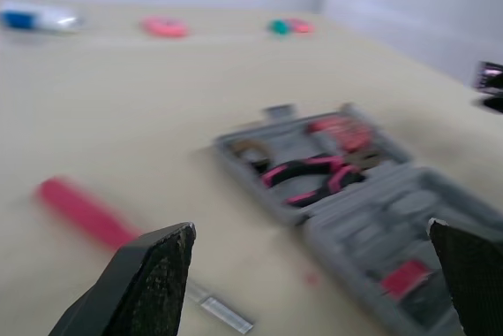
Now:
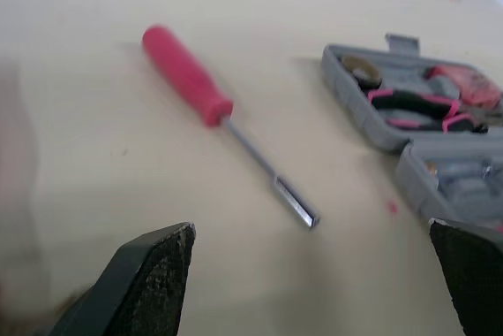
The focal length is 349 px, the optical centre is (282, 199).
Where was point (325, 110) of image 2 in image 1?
[231, 203]
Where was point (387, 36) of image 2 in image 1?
[265, 109]
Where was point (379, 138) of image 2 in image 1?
[284, 217]
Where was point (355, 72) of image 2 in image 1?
[247, 156]
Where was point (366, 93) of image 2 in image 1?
[262, 176]
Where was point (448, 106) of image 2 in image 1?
[332, 162]
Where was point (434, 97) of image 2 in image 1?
[318, 159]
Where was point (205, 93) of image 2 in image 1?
[118, 232]
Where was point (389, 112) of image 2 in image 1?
[286, 185]
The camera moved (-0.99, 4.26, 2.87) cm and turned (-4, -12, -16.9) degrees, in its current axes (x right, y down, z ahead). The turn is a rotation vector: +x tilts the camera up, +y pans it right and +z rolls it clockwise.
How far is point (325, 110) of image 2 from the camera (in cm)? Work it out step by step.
Same point in image 1: (231, 203)
Lens distortion: small
Without the rotation = (231, 203) rotated by (4, 12, 16.9) degrees = (308, 175)
Disparity in y = 175 - 110 = 65 px
Pixels from centre = 175 - 199 = -24 px
Depth = (focal length · move down - pixels from centre · move ahead) / disparity = (349 · 4.26 - (-24) · 2.87) / 65 = (1486.74 - (-68.88)) / 65 = 1555.62 / 65 = 23.9 cm
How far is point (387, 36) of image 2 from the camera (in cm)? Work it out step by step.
Same point in image 1: (265, 109)
Lens distortion: small
Without the rotation = (265, 109) rotated by (4, 12, 16.9) degrees = (370, 91)
Disparity in y = 91 - 36 = 55 px
Pixels from centre = 91 - 199 = -108 px
Depth = (focal length · move down - pixels from centre · move ahead) / disparity = (349 · 4.26 - (-108) · 2.87) / 55 = (1486.74 - (-309.96)) / 55 = 1796.7 / 55 = 32.7 cm
